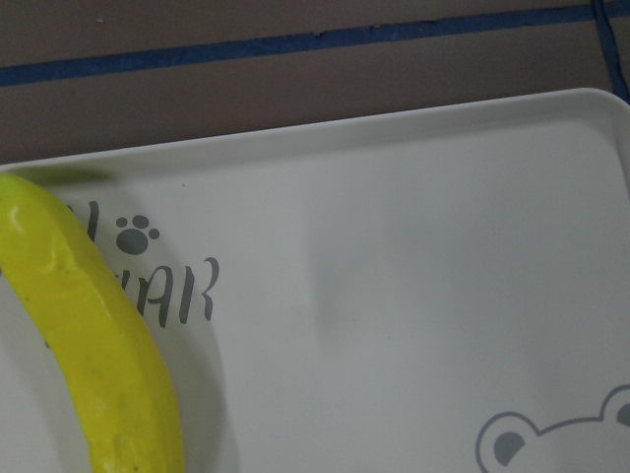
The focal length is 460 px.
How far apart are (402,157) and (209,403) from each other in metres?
0.153

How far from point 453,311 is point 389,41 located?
0.146 m

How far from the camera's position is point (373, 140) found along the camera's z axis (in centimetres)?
23.4

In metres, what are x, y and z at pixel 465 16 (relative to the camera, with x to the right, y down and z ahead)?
(0.083, -0.123, 0.252)

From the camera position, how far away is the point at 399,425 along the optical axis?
221 mm

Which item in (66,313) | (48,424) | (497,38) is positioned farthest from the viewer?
(497,38)

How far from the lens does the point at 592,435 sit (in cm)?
23.0

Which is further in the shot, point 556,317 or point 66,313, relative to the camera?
point 556,317

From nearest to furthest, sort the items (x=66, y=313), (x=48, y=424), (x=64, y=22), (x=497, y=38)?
(x=66, y=313)
(x=48, y=424)
(x=64, y=22)
(x=497, y=38)

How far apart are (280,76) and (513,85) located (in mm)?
127

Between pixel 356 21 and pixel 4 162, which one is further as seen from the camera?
pixel 356 21

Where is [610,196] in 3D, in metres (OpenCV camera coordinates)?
(0.158, -0.023, 0.245)

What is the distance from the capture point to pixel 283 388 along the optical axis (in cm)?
21.7

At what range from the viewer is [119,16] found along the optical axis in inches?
9.14

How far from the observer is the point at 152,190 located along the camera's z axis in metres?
0.221

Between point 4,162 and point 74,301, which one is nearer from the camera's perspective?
point 74,301

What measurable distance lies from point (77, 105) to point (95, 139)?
19mm

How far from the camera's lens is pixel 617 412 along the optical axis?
232 mm

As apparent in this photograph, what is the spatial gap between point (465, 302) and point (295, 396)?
3.78 inches

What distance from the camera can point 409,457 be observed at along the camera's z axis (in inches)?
8.64

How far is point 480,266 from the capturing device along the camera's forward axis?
23.4 centimetres

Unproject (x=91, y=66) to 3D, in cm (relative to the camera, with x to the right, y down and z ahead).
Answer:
(-11.2, -8.6, 22.8)

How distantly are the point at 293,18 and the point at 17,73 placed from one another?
5.54 inches
